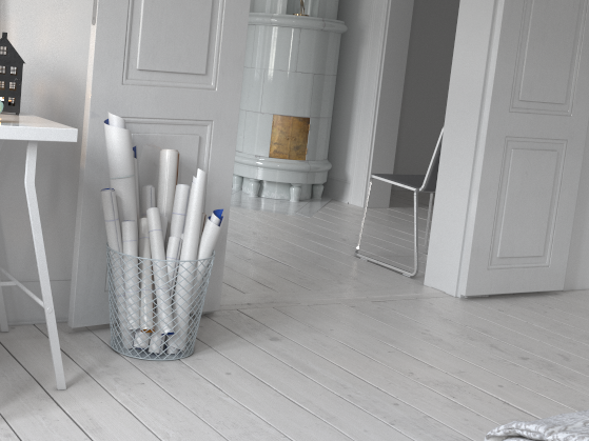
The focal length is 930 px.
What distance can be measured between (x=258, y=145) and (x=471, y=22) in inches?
105

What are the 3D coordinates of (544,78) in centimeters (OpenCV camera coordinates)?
(115, -66, 444)

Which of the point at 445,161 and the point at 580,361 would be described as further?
the point at 445,161

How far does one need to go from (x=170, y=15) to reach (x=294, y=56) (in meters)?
3.45

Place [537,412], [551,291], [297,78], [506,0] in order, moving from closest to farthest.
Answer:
[537,412]
[506,0]
[551,291]
[297,78]

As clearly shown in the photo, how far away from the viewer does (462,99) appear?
4440 mm

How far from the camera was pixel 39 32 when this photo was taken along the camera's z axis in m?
3.11

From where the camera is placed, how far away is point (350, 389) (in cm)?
305

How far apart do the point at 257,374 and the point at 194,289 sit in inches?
14.4

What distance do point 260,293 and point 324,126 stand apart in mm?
2953

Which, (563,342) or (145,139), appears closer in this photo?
(145,139)

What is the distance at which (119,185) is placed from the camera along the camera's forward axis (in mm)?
3097

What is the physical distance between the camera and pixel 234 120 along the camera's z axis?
3.55 m

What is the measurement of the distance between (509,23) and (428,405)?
199cm

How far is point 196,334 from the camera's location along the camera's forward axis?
10.5 ft

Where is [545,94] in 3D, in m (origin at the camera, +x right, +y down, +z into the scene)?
(1.16, -0.59, 4.47)

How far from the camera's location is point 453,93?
14.7 feet

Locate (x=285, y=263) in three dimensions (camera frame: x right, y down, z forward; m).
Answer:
(-0.05, 0.22, 4.77)

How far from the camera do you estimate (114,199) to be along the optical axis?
304 centimetres

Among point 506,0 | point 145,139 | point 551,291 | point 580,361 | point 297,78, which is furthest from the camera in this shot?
point 297,78

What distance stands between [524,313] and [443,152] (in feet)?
2.73

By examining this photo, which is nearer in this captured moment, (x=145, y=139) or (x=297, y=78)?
(x=145, y=139)

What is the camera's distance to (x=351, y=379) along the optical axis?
3.15 metres
